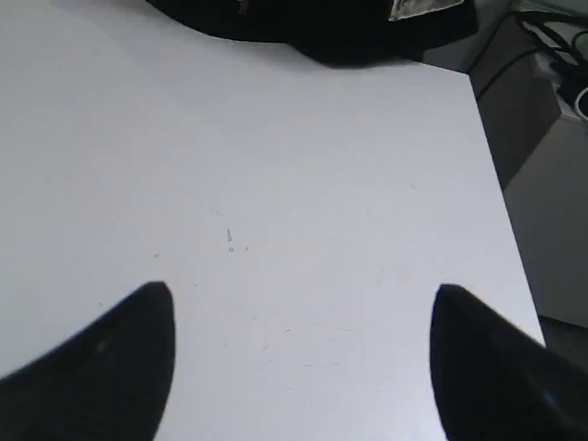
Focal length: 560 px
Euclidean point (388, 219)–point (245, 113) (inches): 7
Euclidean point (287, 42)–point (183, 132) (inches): 8
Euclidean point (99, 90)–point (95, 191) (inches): 5
